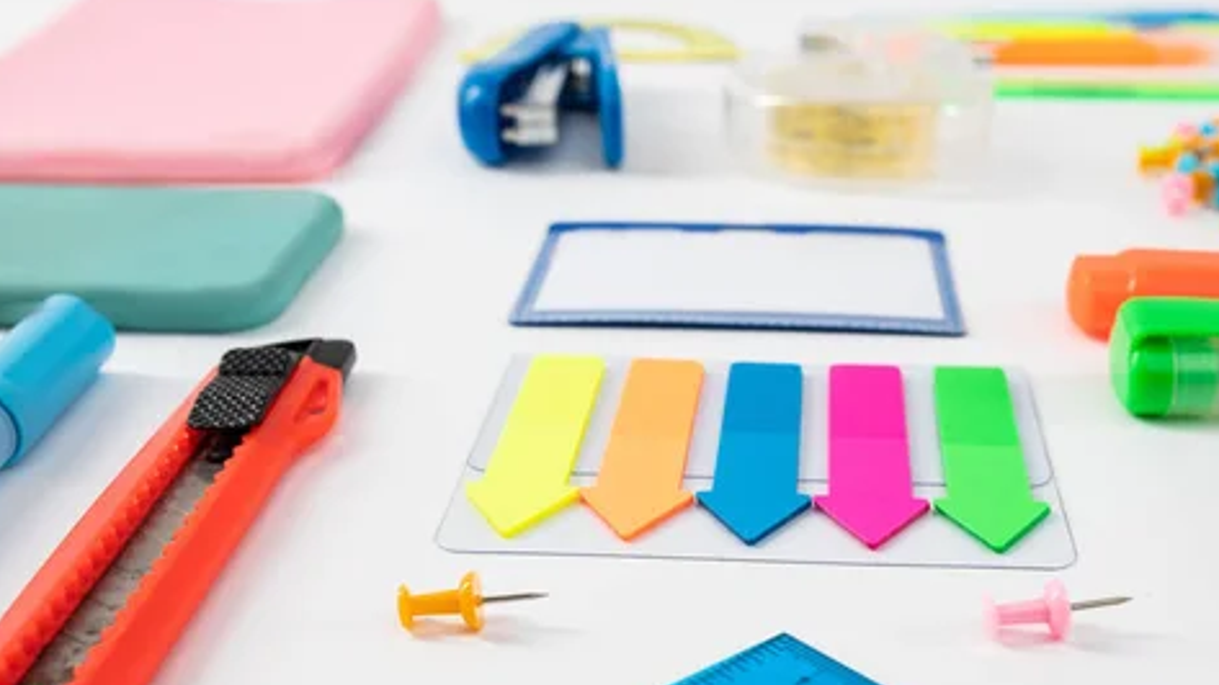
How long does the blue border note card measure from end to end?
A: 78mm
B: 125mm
A: 78mm
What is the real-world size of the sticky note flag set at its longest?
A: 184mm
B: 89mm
B: 89mm
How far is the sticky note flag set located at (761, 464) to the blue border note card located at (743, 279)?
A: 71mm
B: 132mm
A: 71mm
